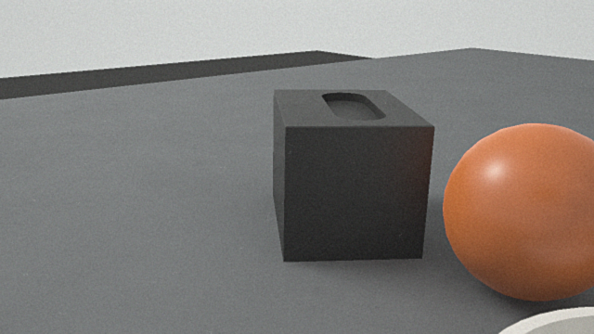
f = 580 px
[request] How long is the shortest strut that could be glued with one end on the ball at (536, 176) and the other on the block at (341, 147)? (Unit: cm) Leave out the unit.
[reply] 1
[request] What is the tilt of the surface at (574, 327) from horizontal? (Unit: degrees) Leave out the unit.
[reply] 83
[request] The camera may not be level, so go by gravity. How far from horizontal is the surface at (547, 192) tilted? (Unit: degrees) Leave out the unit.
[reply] 61
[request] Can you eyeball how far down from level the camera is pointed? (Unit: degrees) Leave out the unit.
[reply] 18
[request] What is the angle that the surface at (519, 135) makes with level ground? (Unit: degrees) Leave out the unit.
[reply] 23
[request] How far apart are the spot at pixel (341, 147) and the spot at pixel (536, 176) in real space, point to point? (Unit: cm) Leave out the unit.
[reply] 8
